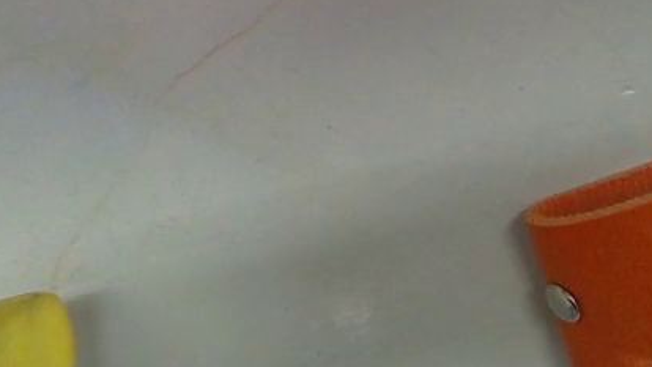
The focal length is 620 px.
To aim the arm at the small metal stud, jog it 2.7 centimetres right and 0.4 centimetres up.
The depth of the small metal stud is 9.2 centimetres.
